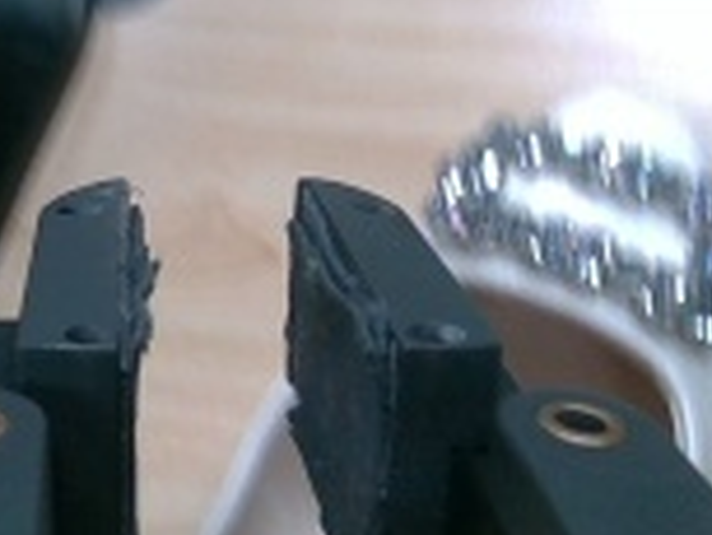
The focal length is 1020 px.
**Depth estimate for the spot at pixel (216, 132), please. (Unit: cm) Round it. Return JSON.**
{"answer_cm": 27}

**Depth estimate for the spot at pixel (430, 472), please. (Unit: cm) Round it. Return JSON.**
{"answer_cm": 8}

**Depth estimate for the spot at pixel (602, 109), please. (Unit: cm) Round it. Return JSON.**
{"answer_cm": 26}

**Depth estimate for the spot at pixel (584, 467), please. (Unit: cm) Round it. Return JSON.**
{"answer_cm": 7}

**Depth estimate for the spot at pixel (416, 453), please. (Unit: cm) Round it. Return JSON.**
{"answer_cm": 8}

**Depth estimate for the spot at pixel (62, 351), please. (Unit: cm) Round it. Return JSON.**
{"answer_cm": 7}

